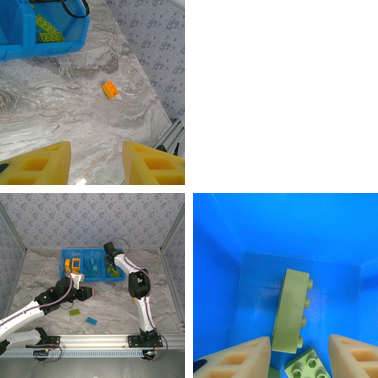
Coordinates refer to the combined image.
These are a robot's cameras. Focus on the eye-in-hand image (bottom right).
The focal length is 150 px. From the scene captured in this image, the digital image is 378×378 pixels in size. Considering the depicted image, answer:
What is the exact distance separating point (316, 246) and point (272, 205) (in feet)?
0.180

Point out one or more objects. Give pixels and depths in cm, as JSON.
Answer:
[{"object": "long lime brick", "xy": [289, 312], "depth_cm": 11.8}, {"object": "squarer lime brick", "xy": [306, 367], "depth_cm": 13.3}]

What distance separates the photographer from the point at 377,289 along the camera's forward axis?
0.128 metres

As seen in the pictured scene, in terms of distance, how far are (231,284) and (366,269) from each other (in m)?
0.127

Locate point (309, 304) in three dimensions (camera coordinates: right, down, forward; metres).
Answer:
(0.025, 0.020, 0.150)

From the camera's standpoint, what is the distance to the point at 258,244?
0.130m

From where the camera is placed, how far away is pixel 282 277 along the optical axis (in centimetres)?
15.0

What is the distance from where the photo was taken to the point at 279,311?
0.387ft

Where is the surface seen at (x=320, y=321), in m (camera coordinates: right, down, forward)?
(0.035, 0.036, 0.149)

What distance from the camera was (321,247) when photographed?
12.5 cm

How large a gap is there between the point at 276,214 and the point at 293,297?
0.061 metres

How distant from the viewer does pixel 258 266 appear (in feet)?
0.490

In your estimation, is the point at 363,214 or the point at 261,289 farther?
the point at 261,289

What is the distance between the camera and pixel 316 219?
8.8 cm

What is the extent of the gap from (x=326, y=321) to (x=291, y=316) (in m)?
0.050

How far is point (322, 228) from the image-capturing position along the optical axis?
3.80 inches

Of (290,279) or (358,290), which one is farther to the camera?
(358,290)
